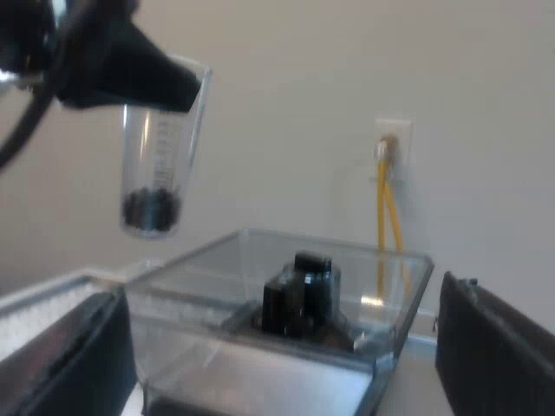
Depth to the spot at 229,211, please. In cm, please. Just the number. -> 118.2
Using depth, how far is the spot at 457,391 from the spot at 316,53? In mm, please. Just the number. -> 993
